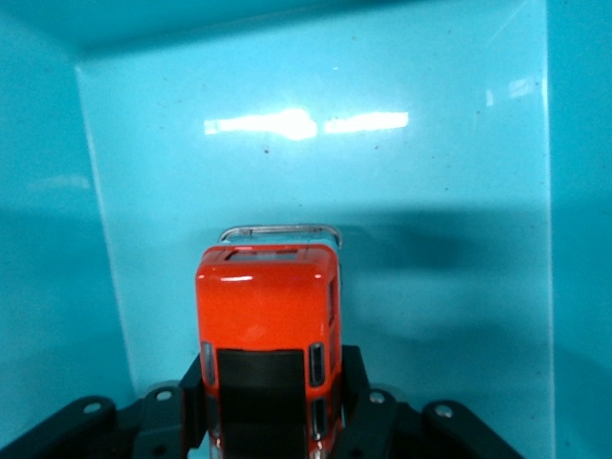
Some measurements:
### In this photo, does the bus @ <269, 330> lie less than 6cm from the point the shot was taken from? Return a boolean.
false

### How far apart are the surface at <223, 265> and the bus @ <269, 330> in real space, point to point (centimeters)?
2.5cm

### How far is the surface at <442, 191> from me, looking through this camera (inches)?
6.4in

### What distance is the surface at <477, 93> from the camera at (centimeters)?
15.5cm

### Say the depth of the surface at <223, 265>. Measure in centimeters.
11.6cm

